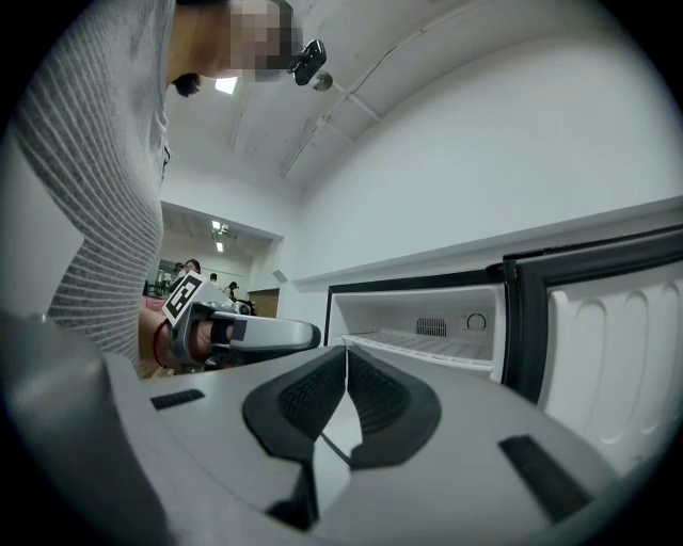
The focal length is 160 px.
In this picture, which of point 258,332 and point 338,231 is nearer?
point 258,332

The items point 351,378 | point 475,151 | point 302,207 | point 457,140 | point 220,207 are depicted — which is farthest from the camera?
point 302,207

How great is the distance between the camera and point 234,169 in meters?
2.048

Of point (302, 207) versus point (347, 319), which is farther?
point (302, 207)

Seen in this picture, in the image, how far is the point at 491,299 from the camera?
17.6cm

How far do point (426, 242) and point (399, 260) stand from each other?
8.78 inches

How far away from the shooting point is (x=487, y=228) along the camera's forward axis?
61.8 centimetres

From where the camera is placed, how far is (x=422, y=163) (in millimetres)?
957

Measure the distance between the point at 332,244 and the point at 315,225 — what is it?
58.2 cm

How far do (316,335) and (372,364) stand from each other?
0.222ft

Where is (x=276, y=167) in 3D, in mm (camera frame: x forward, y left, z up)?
(2520, 1212, 1753)

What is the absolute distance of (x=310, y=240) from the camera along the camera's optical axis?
6.841 ft

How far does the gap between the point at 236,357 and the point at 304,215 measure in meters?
2.555

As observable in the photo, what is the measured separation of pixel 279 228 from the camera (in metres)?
2.389

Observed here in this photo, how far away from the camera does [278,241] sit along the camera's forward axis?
2.639 metres

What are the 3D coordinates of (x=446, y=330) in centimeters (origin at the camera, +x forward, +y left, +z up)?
(36.9, -26.8, -17.0)

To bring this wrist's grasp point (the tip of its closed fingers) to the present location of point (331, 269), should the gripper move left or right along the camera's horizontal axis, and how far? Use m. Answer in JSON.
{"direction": "left", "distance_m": 0.122}

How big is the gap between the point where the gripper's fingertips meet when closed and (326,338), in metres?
0.354

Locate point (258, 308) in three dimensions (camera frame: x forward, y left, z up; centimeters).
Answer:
(414.8, 240.4, -120.7)

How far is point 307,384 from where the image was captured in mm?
69

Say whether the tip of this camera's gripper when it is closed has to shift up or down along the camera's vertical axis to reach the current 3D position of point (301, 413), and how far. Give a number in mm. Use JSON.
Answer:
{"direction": "down", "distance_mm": 19}

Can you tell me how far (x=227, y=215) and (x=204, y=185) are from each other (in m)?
0.621

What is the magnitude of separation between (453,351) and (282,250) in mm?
2419

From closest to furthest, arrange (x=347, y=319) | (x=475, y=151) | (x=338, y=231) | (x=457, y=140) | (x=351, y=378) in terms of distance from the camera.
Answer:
(x=351, y=378), (x=347, y=319), (x=475, y=151), (x=457, y=140), (x=338, y=231)

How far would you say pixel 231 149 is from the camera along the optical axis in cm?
202.0

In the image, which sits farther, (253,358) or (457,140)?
(457,140)

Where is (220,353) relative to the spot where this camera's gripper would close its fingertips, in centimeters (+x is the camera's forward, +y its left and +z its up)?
(0.8, 10.5, -2.6)
